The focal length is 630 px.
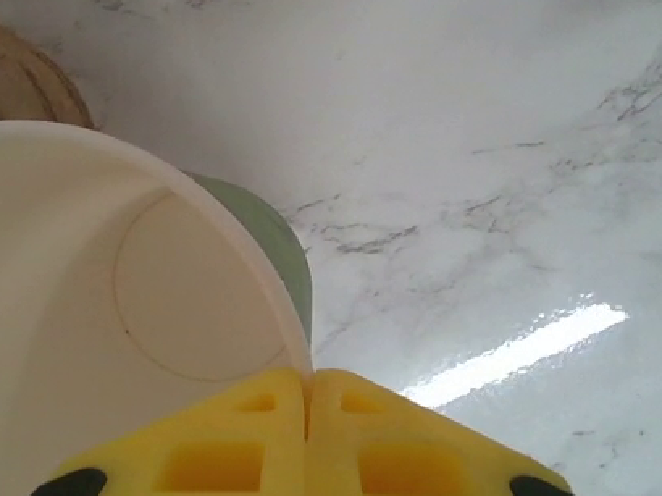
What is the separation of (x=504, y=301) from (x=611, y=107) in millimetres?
79

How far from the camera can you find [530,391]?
0.248 meters

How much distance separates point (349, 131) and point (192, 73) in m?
0.060

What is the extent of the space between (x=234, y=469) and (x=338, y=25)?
7.06 inches

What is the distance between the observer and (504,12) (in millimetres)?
218

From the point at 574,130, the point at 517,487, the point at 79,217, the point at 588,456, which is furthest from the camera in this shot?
the point at 588,456

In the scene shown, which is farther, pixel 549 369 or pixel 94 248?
pixel 549 369

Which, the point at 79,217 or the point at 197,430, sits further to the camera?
the point at 79,217

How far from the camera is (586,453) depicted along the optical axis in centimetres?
25.3

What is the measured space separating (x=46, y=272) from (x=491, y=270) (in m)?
0.154

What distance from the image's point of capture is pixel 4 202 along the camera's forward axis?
0.406 feet

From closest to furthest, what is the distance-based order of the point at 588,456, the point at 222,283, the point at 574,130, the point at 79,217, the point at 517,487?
the point at 517,487 < the point at 79,217 < the point at 222,283 < the point at 574,130 < the point at 588,456

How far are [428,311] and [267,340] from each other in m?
0.080

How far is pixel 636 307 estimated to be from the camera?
24.1cm

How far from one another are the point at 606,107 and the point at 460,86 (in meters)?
0.052

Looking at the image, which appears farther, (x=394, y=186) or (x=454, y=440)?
(x=394, y=186)

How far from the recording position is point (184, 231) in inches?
6.99

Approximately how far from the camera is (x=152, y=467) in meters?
0.065

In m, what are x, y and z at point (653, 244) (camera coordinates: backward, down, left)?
(-0.236, -0.001, -0.118)

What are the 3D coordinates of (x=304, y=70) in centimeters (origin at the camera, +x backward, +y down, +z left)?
(-22.1, -6.3, 1.0)

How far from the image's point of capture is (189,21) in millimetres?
217

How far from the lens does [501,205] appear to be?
0.762ft

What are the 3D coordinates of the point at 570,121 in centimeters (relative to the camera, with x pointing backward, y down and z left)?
(-22.6, -4.5, -8.5)
